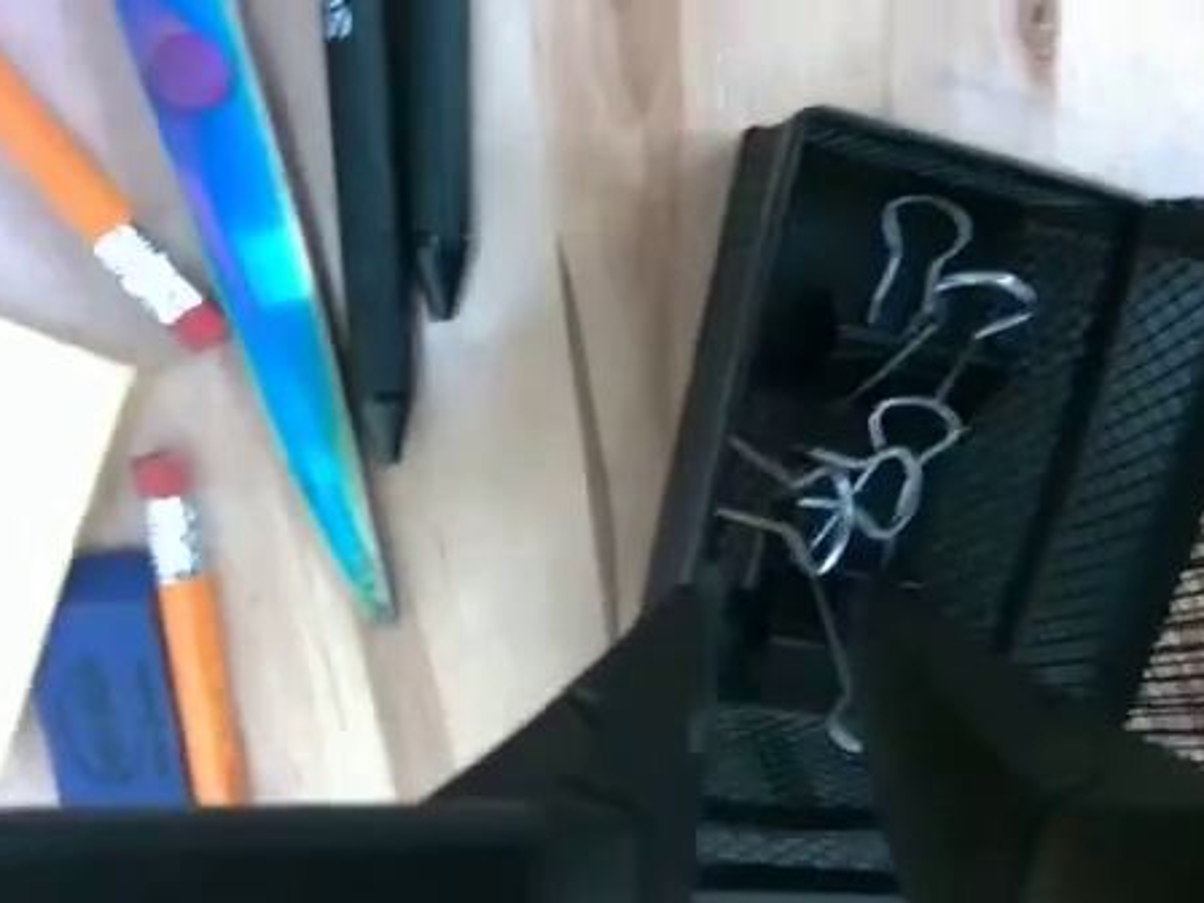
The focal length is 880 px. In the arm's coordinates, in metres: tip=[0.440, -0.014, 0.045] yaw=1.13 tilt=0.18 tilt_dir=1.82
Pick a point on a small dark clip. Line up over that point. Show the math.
Small dark clip: pixel (796, 683)
Spot straight below the gripper: (737, 518)
Gap right in the image: about 0.012 m
Gap up in the image: about -0.034 m
Image right, in the arm's axes = (cos(yaw), sin(yaw)) = (cos(1.13), sin(1.13)) = (0.427, 0.904)
Image up, in the arm's axes = (-sin(yaw), cos(yaw)) = (-0.904, 0.427)
Move = gap right * image right + gap up * image up = 0.012 * (0.427, 0.904) + (-0.034) * (-0.904, 0.427) = (0.036, -0.004) m
Target = tip + move = (0.440, -0.014) + (0.036, -0.004) = (0.476, -0.018) m
Length of the move = sqrt(0.036^2 + (-0.004)^2) = 0.036 m
Lined up to begin with (within 0.02 m)? 0.036 >= 0.02, so no
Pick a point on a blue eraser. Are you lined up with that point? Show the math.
Blue eraser: pixel (114, 713)
Spot straight below the gripper: (737, 518)
Gap right in the image: about -0.108 m
Gap up in the image: about -0.030 m
Image right, in the arm's axes = (cos(yaw), sin(yaw)) = (cos(1.13), sin(1.13)) = (0.427, 0.904)
Image up, in the arm's axes = (-sin(yaw), cos(yaw)) = (-0.904, 0.427)
Move = gap right * image right + gap up * image up = -0.108 * (0.427, 0.904) + (-0.030) * (-0.904, 0.427) = (-0.019, -0.110) m
Target = tip + move = (0.440, -0.014) + (-0.019, -0.110) = (0.421, -0.124) m
Length of the move = sqrt((-0.019)^2 + (-0.110)^2) = 0.112 m
Lined up (within 0.02 m)? 0.112 >= 0.02, so no
